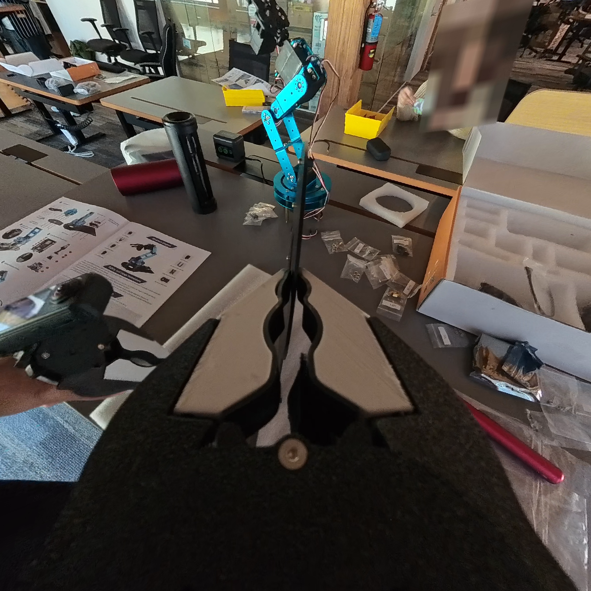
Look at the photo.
depth at point (206, 48):
3.98m
point (226, 14) depth value:
3.54m
shallower of point (369, 114) and point (141, 294):
point (141, 294)
point (405, 267) minus point (467, 297) depth:
0.13m
